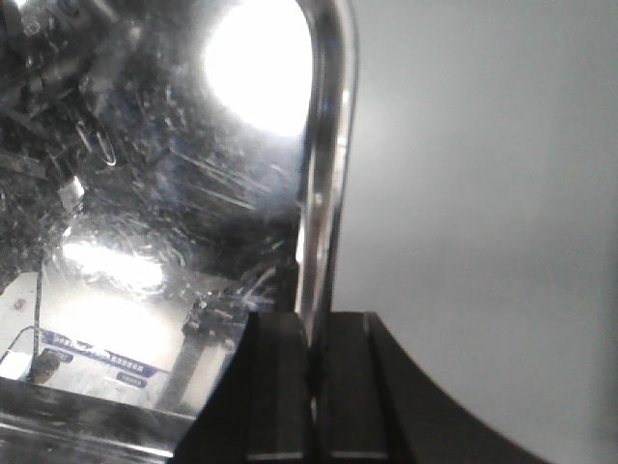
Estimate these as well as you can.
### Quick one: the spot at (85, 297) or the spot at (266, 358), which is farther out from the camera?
the spot at (85, 297)

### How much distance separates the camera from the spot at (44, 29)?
~15.9 cm

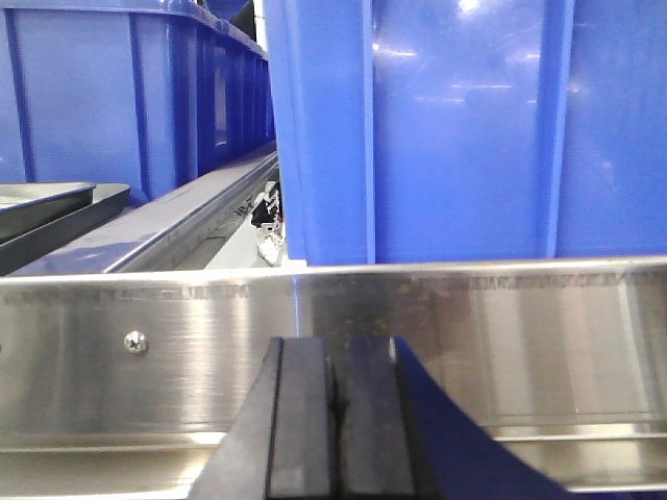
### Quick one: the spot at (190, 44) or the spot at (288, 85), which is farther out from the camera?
the spot at (190, 44)

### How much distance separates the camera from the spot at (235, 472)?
~7.3 cm

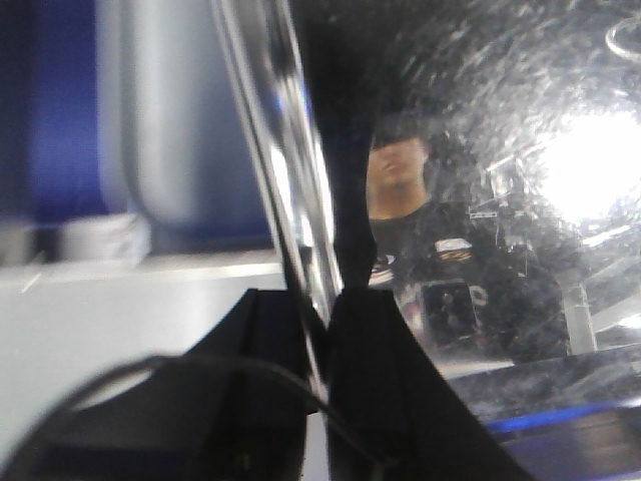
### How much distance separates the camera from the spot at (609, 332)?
~16.7 cm

